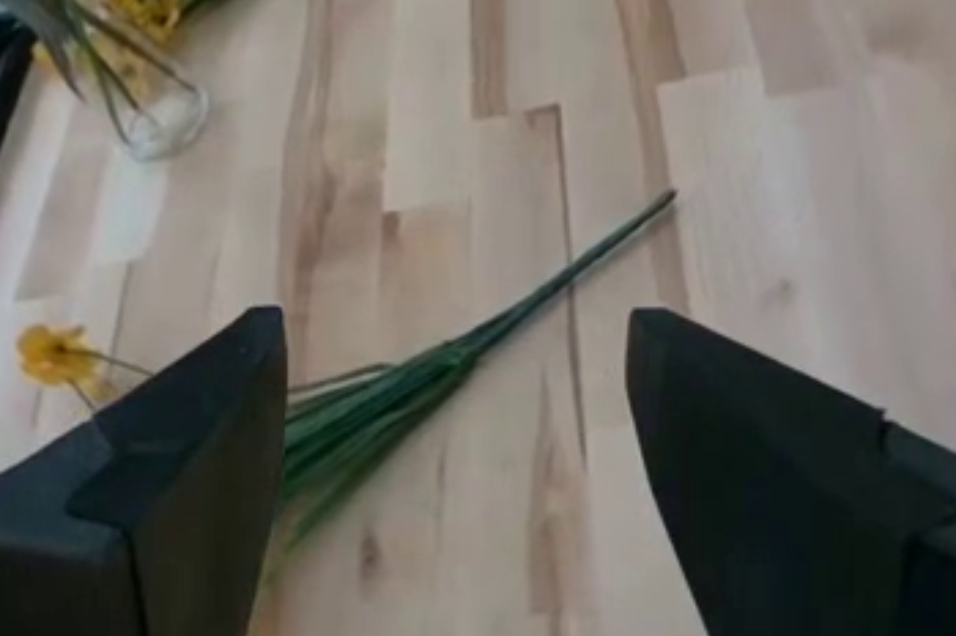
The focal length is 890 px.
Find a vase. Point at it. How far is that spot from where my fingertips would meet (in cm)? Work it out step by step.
Where the fingertips would meet: at (462, 343), depth ≈ 11.0 cm
Vase: at (127, 75), depth ≈ 48.7 cm
Ahead = object depth - fingertip depth = 48.7 - 11.0 = 37.7 cm
Right of the fingertips ≈ -14.9 cm
Down from the fingertips ≈ -8.1 cm
Distance = sqrt(ahead^2 + right^2 + down^2) = sqrt(37.7^2 + (-14.9)^2 + (-8.1)^2) = 41.3 cm
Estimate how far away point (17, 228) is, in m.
0.518
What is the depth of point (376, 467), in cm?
35.2
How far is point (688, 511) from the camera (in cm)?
9.0
